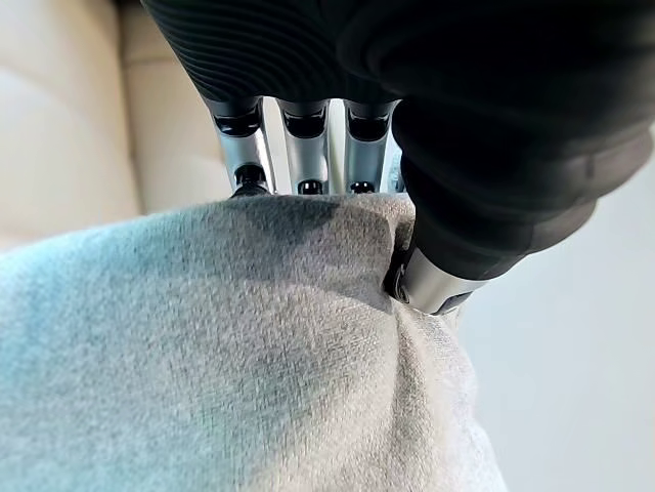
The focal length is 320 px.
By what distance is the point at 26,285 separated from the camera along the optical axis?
0.092 meters

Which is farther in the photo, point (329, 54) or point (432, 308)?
point (432, 308)

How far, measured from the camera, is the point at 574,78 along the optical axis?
40 mm

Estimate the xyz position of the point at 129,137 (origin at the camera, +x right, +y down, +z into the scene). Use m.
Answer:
(-0.388, -0.235, 0.600)

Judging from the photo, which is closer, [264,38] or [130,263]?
[264,38]

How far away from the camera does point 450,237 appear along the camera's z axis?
68 mm

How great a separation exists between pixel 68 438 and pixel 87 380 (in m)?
0.017

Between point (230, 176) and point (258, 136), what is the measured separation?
23 millimetres

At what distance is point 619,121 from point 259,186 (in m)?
0.121

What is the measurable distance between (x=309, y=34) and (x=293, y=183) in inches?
3.83

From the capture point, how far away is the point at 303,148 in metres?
0.136

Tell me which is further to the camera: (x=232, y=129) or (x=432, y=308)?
(x=232, y=129)

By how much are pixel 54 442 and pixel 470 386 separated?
0.431 feet

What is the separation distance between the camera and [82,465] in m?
0.093

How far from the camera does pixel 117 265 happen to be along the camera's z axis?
0.093 meters

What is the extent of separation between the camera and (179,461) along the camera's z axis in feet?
0.305

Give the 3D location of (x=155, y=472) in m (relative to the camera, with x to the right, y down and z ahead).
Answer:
(-0.053, 0.061, 0.094)

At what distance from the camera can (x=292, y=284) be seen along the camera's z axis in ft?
0.255

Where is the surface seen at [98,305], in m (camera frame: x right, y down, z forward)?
(-0.070, 0.013, 0.094)

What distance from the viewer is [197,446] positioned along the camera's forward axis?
92 millimetres
